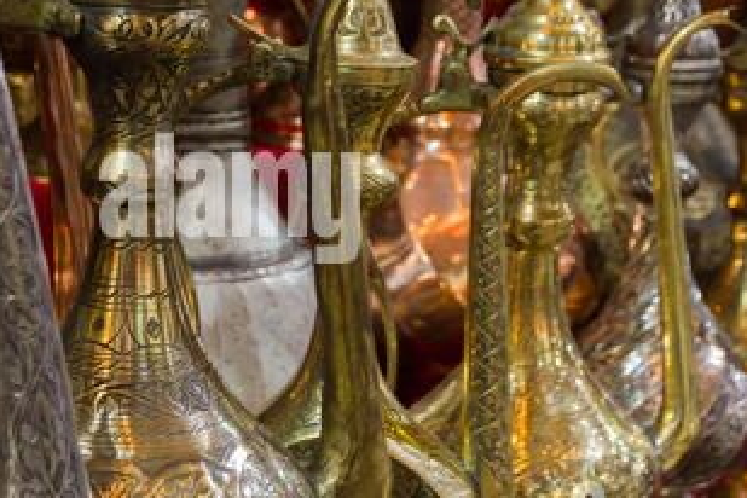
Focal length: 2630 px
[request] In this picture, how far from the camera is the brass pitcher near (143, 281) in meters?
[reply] 1.07 meters from the camera.
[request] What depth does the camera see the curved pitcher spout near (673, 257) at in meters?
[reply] I'd say 1.33 meters.
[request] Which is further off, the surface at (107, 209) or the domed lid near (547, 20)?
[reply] The domed lid near (547, 20), I'd say.
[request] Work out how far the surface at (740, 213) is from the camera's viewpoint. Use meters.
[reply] Depth: 1.72 meters.
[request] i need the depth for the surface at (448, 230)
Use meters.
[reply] It's roughly 1.58 meters from the lens.
